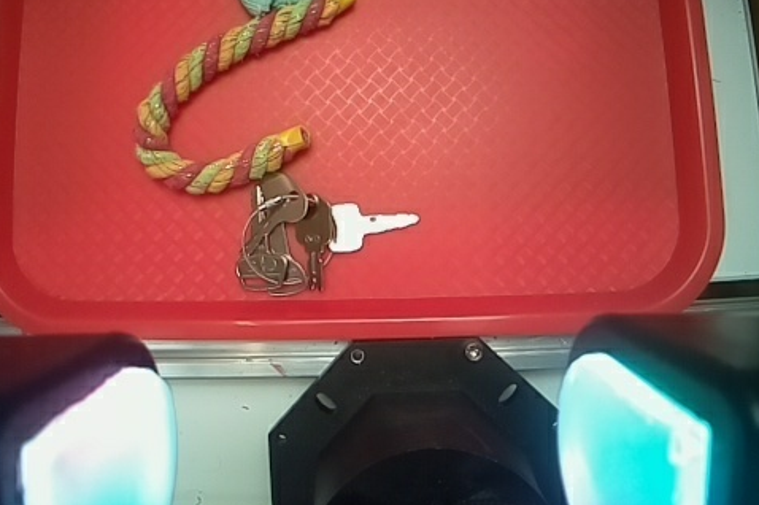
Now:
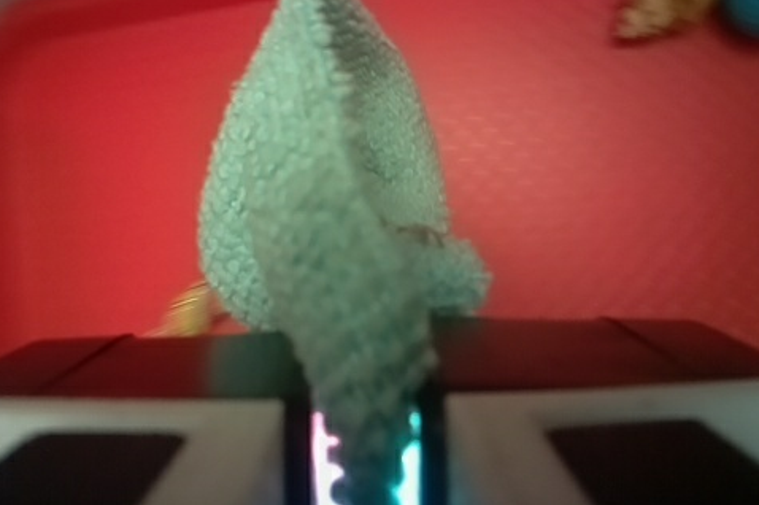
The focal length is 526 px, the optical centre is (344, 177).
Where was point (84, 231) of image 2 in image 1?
[111, 14]
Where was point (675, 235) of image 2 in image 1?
[564, 36]
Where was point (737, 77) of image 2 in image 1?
out of view
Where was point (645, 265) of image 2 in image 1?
[543, 56]
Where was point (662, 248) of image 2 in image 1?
[555, 44]
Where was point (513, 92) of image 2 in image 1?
out of view
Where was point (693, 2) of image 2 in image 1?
out of view
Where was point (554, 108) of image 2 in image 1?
out of view
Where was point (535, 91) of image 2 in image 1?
out of view
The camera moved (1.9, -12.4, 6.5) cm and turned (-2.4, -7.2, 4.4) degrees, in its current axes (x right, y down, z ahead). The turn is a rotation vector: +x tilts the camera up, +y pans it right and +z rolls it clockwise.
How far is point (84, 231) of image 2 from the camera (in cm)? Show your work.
Same point in image 1: (111, 14)
Lens distortion: small
Corrected for the turn = (111, 14) rotated by (2.4, 7.2, -4.4) degrees = (172, 13)
Shift in y = 13 − 231 = -218 px
Pixels from centre = 13 − 177 = -164 px
Depth = (focal length × move down − pixels from centre × move ahead) / shift = (526 × (-12.4) − (-164) × 6.5) / (-218) = (-6522.4 − (-1066)) / (-218) = -5456.4 / (-218) = 25.0 cm
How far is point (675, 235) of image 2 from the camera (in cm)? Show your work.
Same point in image 1: (564, 36)
Lens distortion: too large to triangulate
Estimated depth ≈ 20.3 cm
